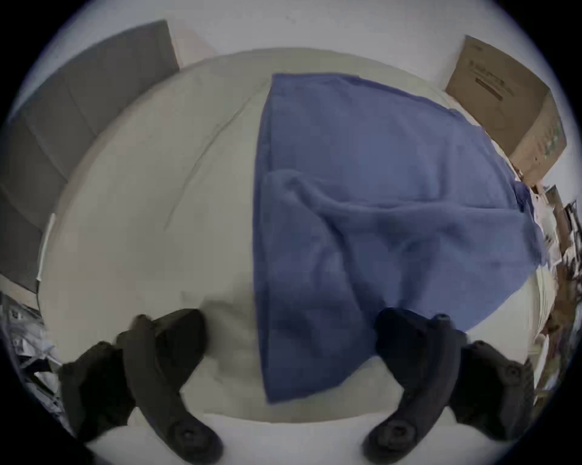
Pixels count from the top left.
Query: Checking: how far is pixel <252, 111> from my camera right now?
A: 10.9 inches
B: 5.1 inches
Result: B
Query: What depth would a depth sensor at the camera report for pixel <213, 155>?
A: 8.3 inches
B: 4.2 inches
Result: B
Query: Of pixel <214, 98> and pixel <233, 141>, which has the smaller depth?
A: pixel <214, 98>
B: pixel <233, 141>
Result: B
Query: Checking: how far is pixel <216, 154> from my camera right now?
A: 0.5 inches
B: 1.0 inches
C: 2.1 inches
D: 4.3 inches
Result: D
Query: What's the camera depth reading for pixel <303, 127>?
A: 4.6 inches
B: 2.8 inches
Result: A
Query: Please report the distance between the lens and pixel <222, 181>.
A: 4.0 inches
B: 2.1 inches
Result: A
